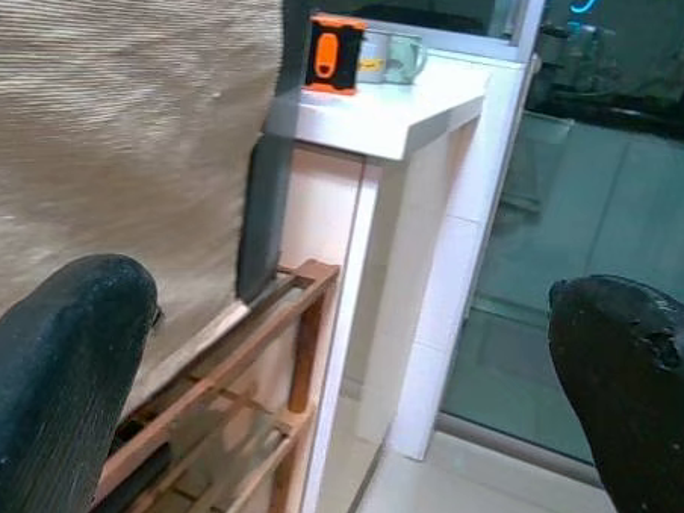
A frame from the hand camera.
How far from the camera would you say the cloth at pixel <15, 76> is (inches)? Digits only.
8
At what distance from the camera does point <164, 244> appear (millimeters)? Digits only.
333
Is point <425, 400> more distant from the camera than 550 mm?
Yes
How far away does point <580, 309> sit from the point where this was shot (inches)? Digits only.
4
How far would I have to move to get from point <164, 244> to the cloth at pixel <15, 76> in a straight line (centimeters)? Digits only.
14
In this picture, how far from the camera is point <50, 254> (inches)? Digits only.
10
